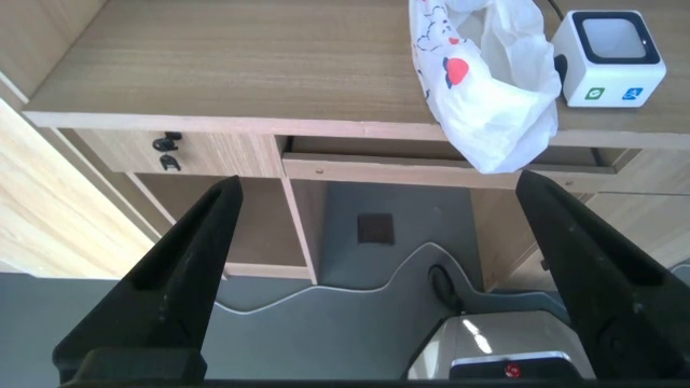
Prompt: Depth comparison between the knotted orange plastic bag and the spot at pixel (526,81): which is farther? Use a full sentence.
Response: No knotted orange plastic bag in view, so I can't say.

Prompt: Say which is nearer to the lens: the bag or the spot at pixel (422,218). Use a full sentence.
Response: Comparing the bag with the spot at pixel (422,218), the nearer to the camera is the bag.

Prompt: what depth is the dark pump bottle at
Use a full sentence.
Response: I can't tell, because I don't see any dark pump bottle.

